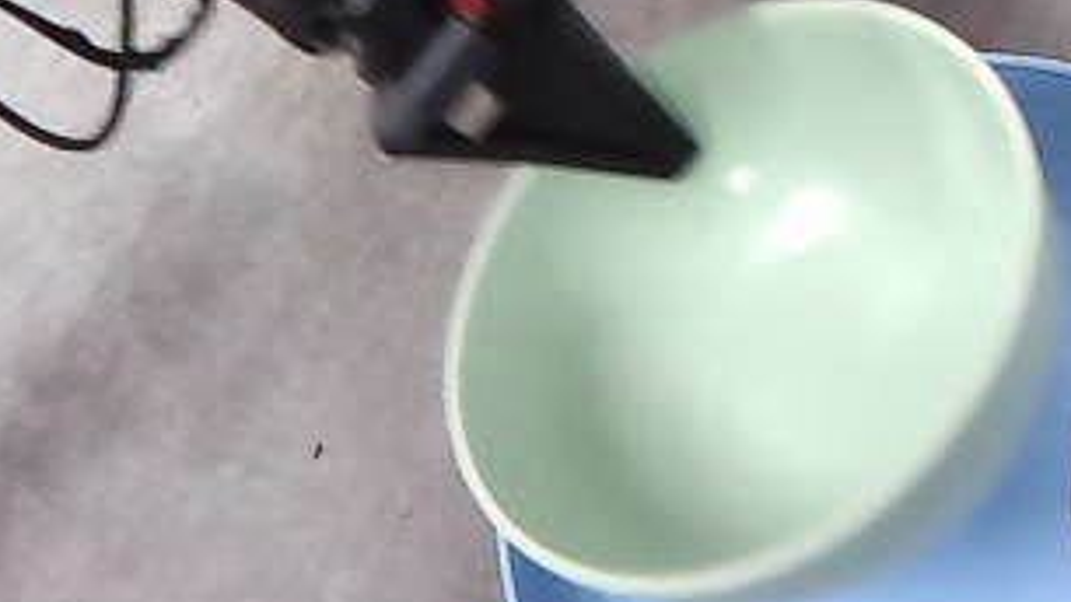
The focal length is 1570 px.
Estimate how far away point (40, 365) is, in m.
0.566
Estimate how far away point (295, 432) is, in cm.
48.3
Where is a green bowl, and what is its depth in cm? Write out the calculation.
Position in the image: (736, 376)
Edges: (456, 297), (1051, 297)
Apparent span = 1051 - 456 = 595 px
Real span ≈ 13.5 cm
Depth = focal length * real span / apparent span = 1570 * 13.5 / 595 = 35.6 cm
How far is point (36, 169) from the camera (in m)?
0.638
